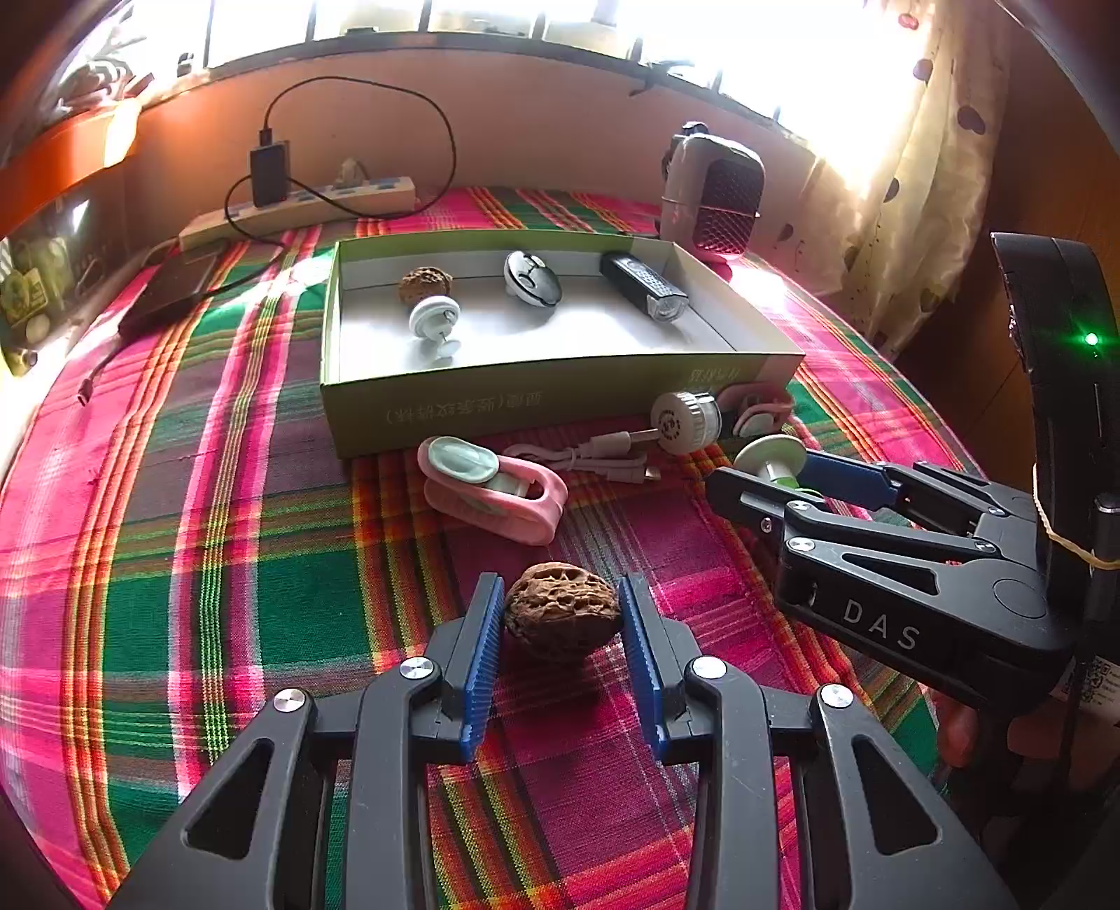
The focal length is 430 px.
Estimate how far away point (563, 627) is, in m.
0.102
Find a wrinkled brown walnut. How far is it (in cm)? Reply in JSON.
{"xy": [561, 611], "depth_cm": 10.2}
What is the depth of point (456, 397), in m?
0.146
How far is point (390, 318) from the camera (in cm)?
21.0
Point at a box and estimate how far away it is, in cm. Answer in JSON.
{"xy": [585, 358], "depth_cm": 15.5}
